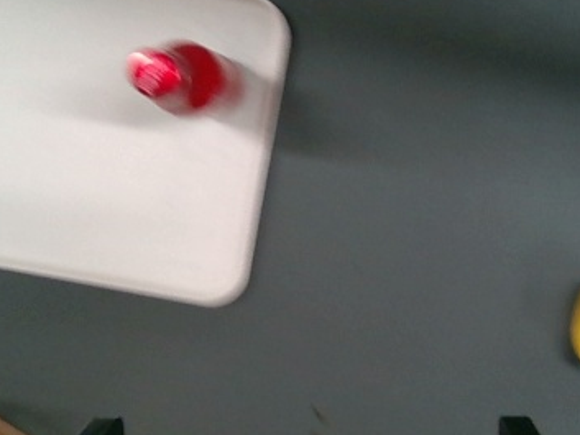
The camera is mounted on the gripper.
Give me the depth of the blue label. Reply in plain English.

No blue label in view, so I can't say.

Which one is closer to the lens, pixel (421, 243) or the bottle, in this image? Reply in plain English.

The bottle, it seems.

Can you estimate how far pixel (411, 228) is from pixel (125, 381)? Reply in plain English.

My estimate is 29.3 cm.

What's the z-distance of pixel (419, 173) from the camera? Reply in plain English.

It's 54.6 cm away.

